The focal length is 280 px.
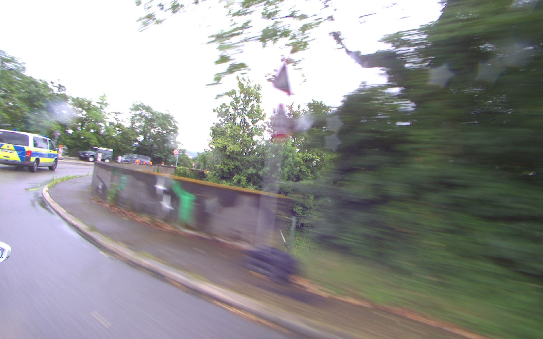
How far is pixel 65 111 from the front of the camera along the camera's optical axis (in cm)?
3810

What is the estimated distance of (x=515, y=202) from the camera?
3.98 meters

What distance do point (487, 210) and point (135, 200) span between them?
712cm

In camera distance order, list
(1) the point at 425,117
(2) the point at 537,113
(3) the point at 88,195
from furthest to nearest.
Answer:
(3) the point at 88,195
(1) the point at 425,117
(2) the point at 537,113

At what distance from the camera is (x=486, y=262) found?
13.0ft

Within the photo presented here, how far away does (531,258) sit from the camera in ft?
13.3

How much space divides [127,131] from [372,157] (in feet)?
149

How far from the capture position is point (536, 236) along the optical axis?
4.01m

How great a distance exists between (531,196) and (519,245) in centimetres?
76

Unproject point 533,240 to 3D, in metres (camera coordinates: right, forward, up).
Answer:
(3.79, 4.06, -0.88)

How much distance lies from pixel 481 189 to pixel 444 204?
1.72 feet

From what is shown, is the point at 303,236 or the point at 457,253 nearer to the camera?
the point at 457,253

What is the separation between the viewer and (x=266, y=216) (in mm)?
5136

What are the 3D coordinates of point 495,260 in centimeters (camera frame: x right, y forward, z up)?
(320, 400, -116)

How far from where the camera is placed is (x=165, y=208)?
20.7ft

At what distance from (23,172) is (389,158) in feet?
58.0

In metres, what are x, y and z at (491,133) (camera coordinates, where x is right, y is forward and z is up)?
(3.15, 4.01, 0.61)

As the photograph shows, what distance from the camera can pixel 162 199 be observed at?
6400 mm

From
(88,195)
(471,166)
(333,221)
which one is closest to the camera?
(471,166)

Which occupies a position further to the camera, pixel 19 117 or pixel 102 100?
pixel 102 100

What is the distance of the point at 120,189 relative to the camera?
7477mm

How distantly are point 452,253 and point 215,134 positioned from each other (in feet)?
100

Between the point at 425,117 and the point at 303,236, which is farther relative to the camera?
the point at 303,236
